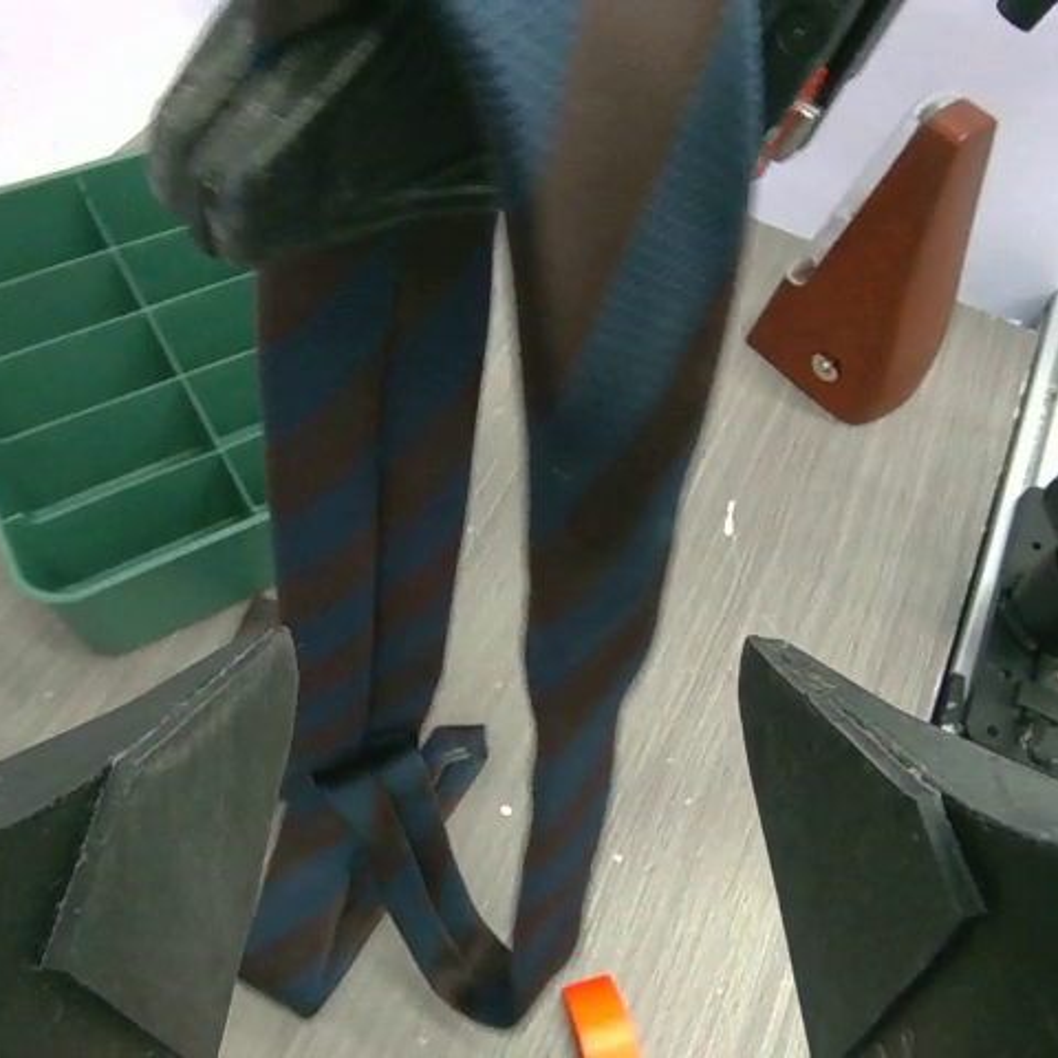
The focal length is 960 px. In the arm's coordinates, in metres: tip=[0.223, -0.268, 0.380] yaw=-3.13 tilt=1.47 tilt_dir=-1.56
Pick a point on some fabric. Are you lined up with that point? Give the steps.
Fabric: at (602, 93)
Going straight down, the gripper lands at: (475, 1005)
Offset right in the picture ≈ 0.005 m
Offset up in the picture ≈ 0.016 m
Picture right, in the arm's axes = (cos(yaw), sin(yaw)) = (cos(-3.13), sin(-3.13)) = (-1.000, -0.012)
Picture up, in the arm's axes = (-sin(yaw), cos(yaw)) = (0.012, -1.000)
Move = offset right · picture right + offset up · picture up = 0.005 · (-1.000, -0.012) + 0.016 · (0.012, -1.000) = (-0.005, -0.016) m
New position = tip + move = (0.223, -0.268) + (-0.005, -0.016) = (0.218, -0.284) m
Distance to move = √((-0.005)² + (-0.016)²) = 0.017 m
Lined up (within 0.02 m)? 0.017 < 0.02, so yes
